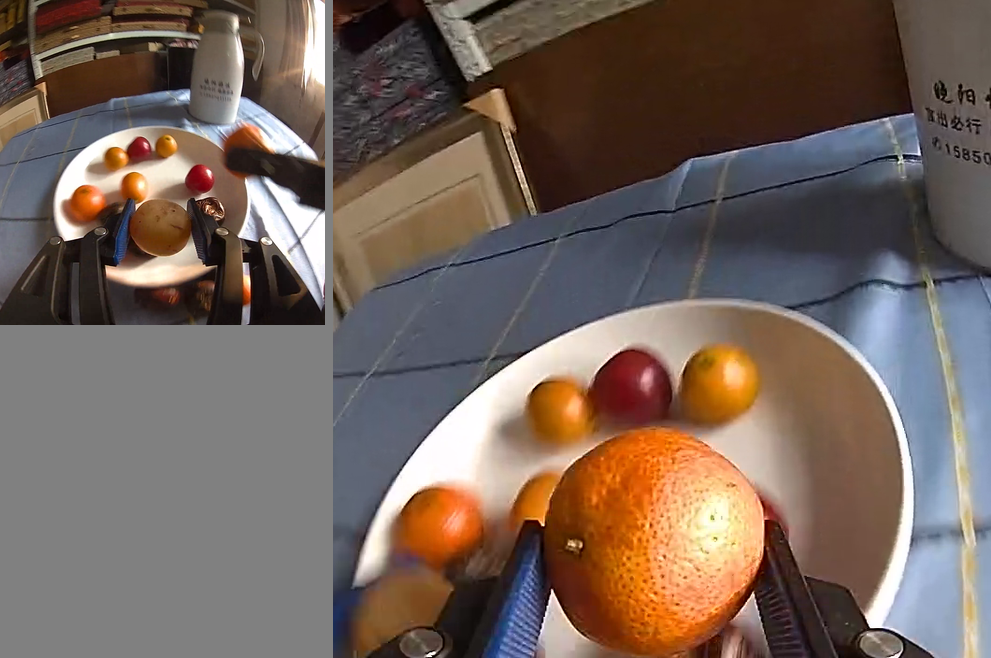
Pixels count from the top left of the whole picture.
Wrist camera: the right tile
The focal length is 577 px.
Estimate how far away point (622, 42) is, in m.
0.946
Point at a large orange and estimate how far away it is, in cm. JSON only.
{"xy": [656, 539], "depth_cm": 9.7}
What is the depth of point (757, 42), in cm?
89.3
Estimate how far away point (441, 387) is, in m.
0.423
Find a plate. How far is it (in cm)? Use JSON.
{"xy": [857, 409], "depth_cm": 22.7}
